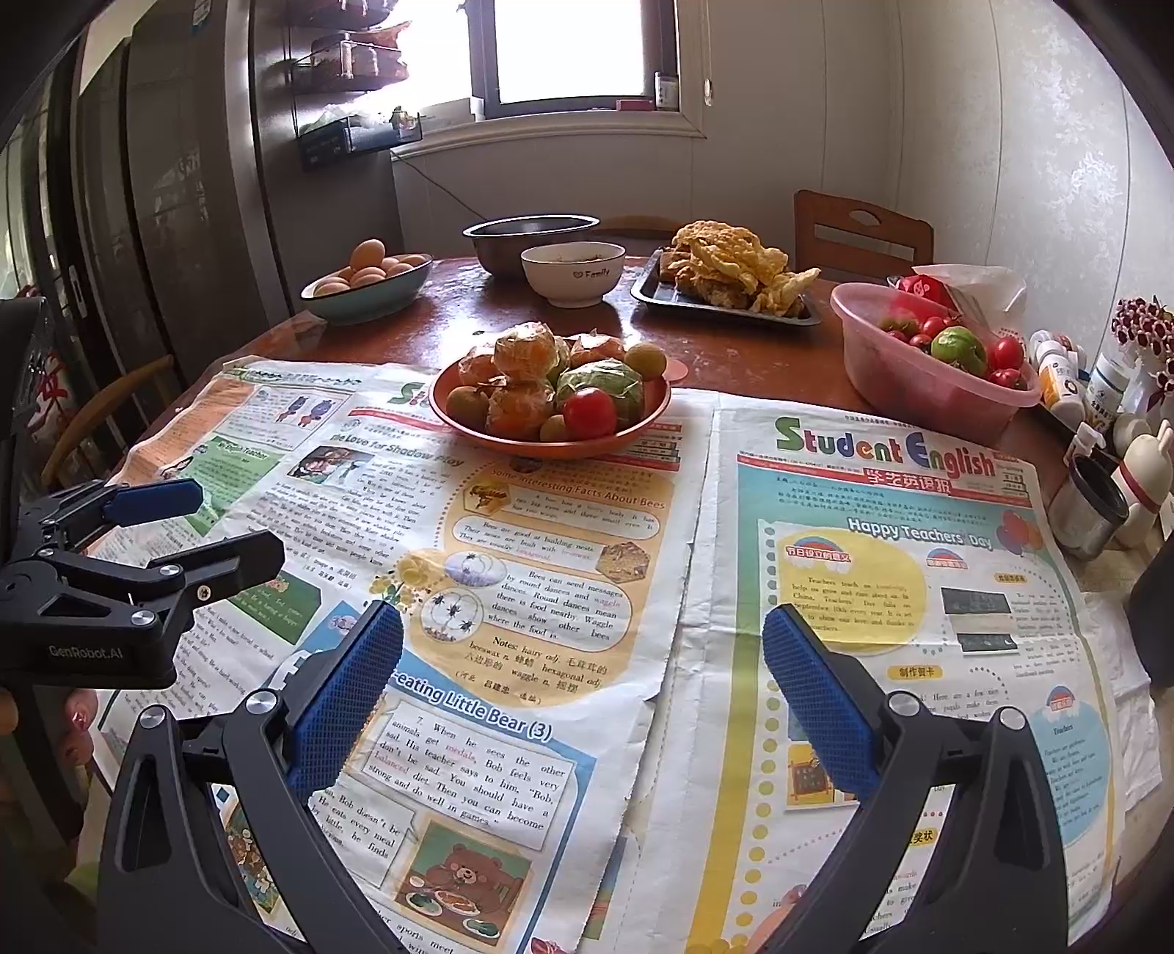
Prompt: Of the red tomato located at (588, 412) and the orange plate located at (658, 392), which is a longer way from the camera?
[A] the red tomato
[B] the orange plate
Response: B

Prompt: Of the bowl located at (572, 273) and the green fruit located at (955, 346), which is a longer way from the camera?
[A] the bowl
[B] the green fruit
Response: A

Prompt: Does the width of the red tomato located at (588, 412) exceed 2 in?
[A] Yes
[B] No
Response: B

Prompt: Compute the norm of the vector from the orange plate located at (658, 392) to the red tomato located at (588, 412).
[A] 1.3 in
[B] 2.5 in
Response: B

